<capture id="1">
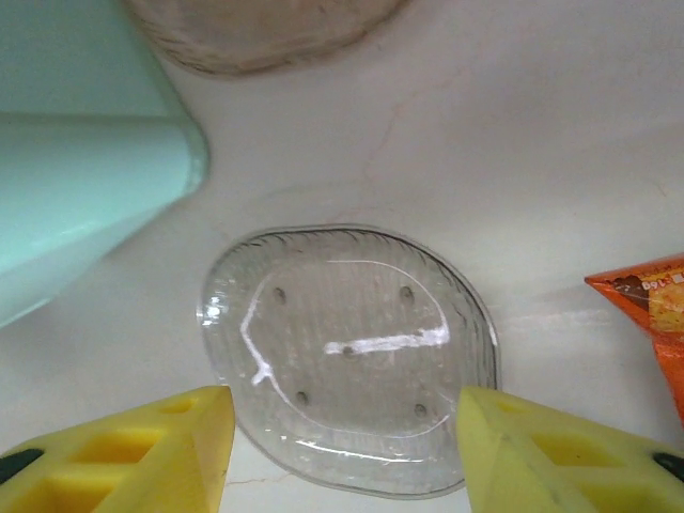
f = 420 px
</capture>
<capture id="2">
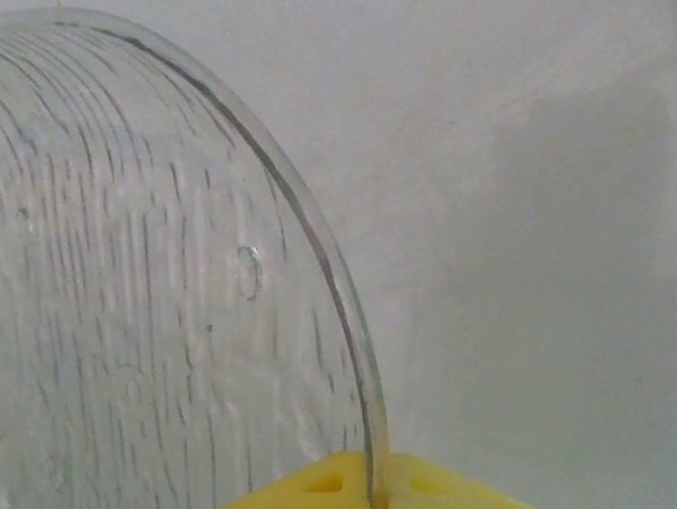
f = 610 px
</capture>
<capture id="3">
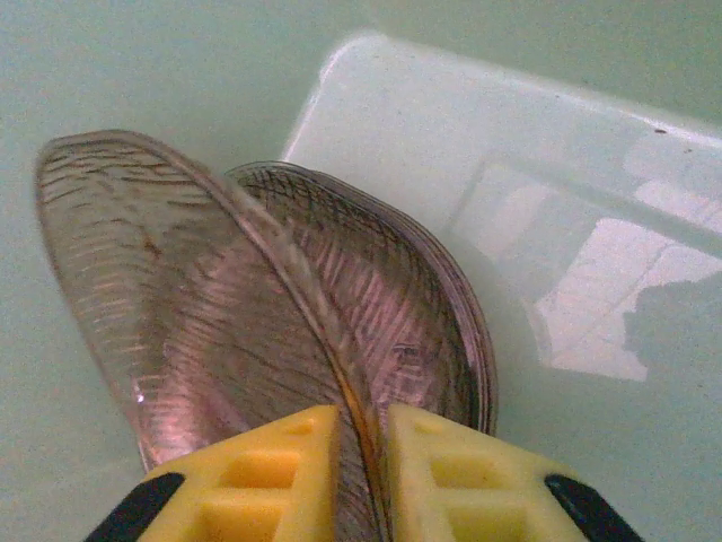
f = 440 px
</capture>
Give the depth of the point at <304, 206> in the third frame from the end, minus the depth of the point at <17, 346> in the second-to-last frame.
41 mm
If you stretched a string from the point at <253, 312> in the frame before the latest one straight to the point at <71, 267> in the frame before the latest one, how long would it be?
approx. 48 mm
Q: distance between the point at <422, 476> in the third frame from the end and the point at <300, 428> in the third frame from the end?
approx. 72 mm
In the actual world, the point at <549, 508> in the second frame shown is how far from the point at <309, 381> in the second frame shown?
approx. 52 mm
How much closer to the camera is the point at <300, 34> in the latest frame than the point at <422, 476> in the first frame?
62 mm
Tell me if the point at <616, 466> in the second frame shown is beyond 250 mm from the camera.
nope
